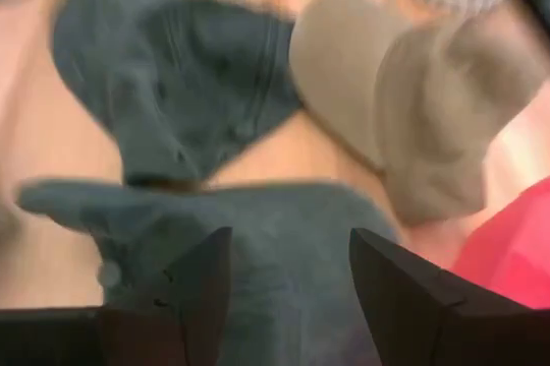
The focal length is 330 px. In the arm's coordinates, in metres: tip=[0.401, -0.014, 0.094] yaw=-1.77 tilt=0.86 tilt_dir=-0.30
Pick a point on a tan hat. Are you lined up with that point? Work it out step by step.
Tan hat: pixel (416, 103)
Spot straight below the gripper: (263, 293)
Gap right in the image ≈ 0.100 m
Gap up in the image ≈ 0.119 m
Image right, in the arm's axes = (cos(yaw), sin(yaw)) = (cos(-1.77), sin(-1.77)) = (-0.198, -0.980)
Image up, in the arm's axes = (-sin(yaw), cos(yaw)) = (0.980, -0.198)
Move = gap right · image right + gap up · image up = 0.100 · (-0.198, -0.980) + 0.119 · (0.980, -0.198) = (0.097, -0.122) m
Target = tip + move = (0.401, -0.014) + (0.097, -0.122) = (0.498, -0.136) m
Distance to move = √(0.097² + (-0.122)²) = 0.156 m
Lined up (within 0.02 m)? 0.156 ≥ 0.02, so no
